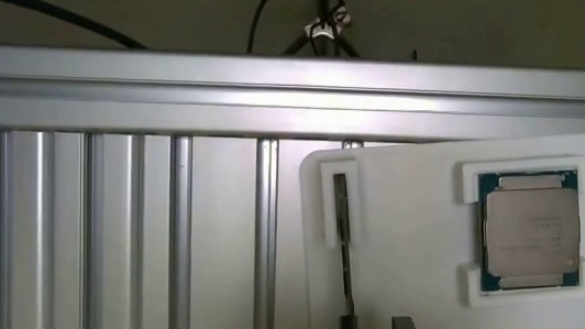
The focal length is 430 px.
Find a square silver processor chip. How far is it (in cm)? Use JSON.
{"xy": [532, 228], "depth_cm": 18.6}
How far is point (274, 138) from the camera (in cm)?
20.1
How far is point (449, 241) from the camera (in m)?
0.197
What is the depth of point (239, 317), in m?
0.202
